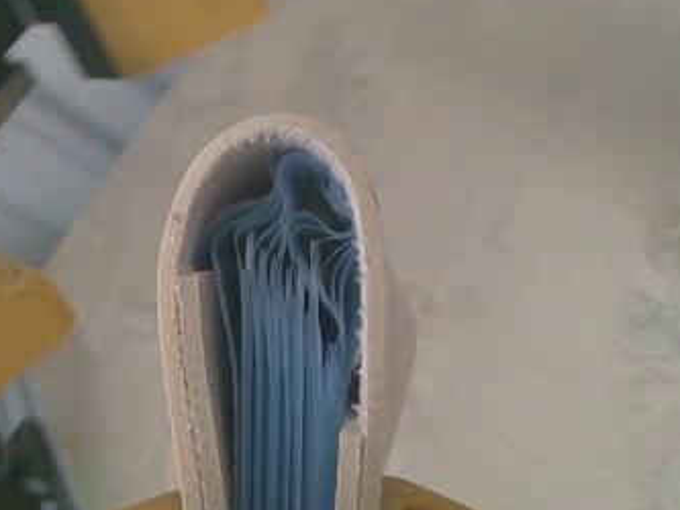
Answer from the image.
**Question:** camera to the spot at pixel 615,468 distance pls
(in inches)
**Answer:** About 12.7 in.

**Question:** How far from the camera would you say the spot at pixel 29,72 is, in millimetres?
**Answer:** About 236 mm.

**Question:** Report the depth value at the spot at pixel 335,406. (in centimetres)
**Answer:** About 6.3 cm.

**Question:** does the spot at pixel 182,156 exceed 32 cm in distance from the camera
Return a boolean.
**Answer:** True

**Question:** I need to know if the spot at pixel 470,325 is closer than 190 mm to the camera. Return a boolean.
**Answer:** False

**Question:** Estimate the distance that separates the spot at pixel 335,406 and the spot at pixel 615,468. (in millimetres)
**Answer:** About 291 mm.

